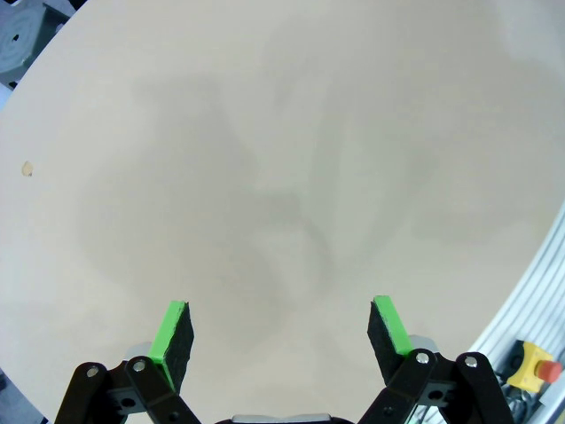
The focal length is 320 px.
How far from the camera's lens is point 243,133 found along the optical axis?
0.279 meters

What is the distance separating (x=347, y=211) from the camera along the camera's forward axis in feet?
0.929

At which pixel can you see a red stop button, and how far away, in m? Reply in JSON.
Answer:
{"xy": [538, 365], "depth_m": 0.369}

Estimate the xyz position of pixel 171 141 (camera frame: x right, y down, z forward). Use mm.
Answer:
(-101, -64, 277)

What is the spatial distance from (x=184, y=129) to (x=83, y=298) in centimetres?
19.7

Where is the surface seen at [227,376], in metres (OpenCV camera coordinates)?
(-0.053, 0.159, 0.281)

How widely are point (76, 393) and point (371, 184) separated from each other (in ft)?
0.877

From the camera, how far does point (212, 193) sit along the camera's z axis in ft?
0.914

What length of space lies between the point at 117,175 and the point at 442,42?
360 mm

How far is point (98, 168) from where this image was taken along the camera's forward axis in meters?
0.274

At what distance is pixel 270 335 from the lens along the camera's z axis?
282 millimetres

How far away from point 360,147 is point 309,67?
8.9 centimetres

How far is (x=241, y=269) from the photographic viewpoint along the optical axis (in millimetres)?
280

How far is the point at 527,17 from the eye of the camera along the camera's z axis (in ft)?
0.955

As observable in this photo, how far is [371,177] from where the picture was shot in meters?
0.284
